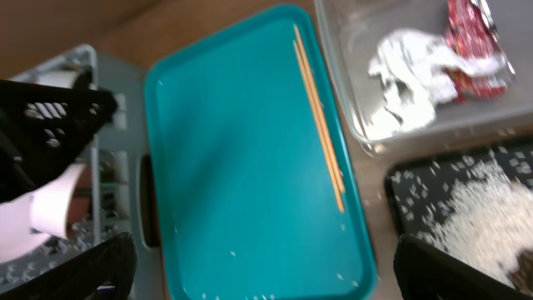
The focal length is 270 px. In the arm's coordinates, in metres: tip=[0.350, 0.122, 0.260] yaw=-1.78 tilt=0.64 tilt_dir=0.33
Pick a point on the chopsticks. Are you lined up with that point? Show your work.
Chopsticks: pixel (319, 115)
Spot straight below the gripper: (341, 198)
Offset right in the picture ≈ -0.025 m
Offset up in the picture ≈ 0.108 m
Picture right, in the arm's axes = (cos(yaw), sin(yaw)) = (cos(-1.78), sin(-1.78)) = (-0.208, -0.978)
Picture up, in the arm's axes = (-sin(yaw), cos(yaw)) = (0.978, -0.208)
Move = offset right × picture right + offset up × picture up = -0.025 × (-0.208, -0.978) + 0.108 × (0.978, -0.208) = (0.111, 0.002) m
Goal = tip + move = (0.350, 0.122) + (0.111, 0.002) = (0.461, 0.124) m
Distance to move = √(0.111² + 0.002²) = 0.111 m
Lined up (within 0.02 m)? 0.111 ≥ 0.02, so no
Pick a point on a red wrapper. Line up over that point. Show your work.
Red wrapper: pixel (475, 37)
Spot straight below the gripper: (341, 198)
Offset right in the picture ≈ 0.143 m
Offset up in the picture ≈ 0.170 m
Picture right, in the arm's axes = (cos(yaw), sin(yaw)) = (cos(-1.78), sin(-1.78)) = (-0.208, -0.978)
Picture up, in the arm's axes = (-sin(yaw), cos(yaw)) = (0.978, -0.208)
Move = offset right × picture right + offset up × picture up = 0.143 × (-0.208, -0.978) + 0.170 × (0.978, -0.208) = (0.137, -0.175) m
Goal = tip + move = (0.350, 0.122) + (0.137, -0.175) = (0.487, -0.053) m
Distance to move = √(0.137² + (-0.175)²) = 0.222 m
Lined up to begin with (within 0.02 m)? 0.222 ≥ 0.02, so no
